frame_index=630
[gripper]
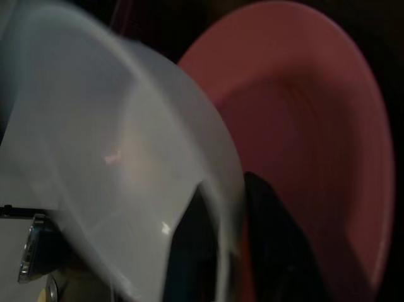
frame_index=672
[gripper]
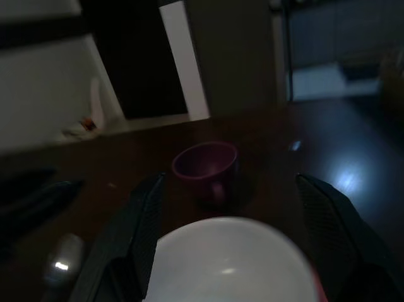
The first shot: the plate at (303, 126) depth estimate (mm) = 128
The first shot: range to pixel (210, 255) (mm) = 67
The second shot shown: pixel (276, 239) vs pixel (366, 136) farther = pixel (366, 136)
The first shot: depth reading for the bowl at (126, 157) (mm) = 153
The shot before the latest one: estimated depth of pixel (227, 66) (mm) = 169
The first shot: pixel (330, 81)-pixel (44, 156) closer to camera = pixel (330, 81)
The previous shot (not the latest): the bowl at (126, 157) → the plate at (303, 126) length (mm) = 100
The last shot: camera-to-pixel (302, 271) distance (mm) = 224
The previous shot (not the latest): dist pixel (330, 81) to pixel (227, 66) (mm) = 76
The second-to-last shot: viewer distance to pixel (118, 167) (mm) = 158
